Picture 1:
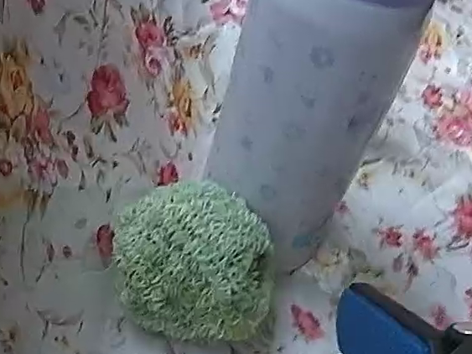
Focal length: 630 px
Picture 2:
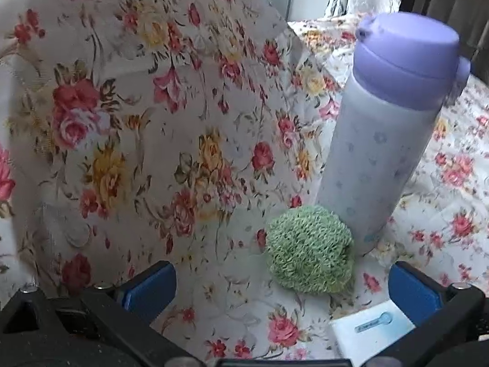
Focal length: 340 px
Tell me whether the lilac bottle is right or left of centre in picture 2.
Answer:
Right
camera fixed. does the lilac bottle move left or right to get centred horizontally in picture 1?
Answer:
Left
